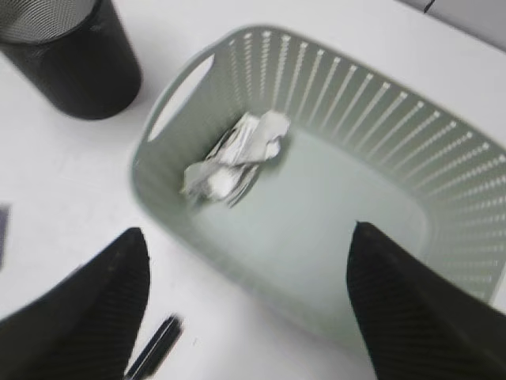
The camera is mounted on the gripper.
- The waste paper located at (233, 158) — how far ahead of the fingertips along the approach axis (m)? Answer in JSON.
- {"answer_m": 0.152}
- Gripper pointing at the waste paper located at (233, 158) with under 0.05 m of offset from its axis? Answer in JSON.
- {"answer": true}
